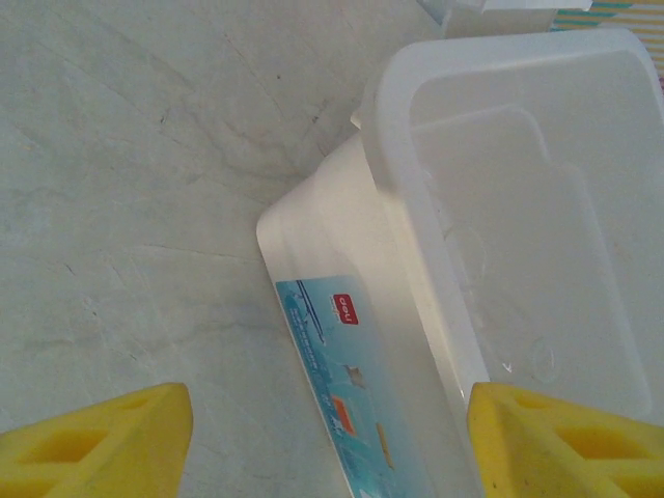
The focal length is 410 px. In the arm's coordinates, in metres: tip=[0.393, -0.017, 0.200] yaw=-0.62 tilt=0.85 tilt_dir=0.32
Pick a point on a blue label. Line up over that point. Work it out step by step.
Blue label: at (328, 311)
Going straight down, the gripper lands at: (160, 361)
Offset right in the picture ≈ 0.066 m
Offset up in the picture ≈ 0.026 m
Picture right, in the arm's axes = (cos(yaw), sin(yaw)) = (cos(-0.62), sin(-0.62)) = (0.814, -0.581)
Picture up, in the arm's axes = (-sin(yaw), cos(yaw)) = (0.581, 0.814)
Move = offset right × picture right + offset up × picture up = 0.066 × (0.814, -0.581) + 0.026 × (0.581, 0.814) = (0.069, -0.017) m
Target = tip + move = (0.393, -0.017) + (0.069, -0.017) = (0.462, -0.034) m
Length of the move = √(0.069² + (-0.017)²) = 0.071 m
Lined up already (within 0.02 m)? 0.071 ≥ 0.02, so no
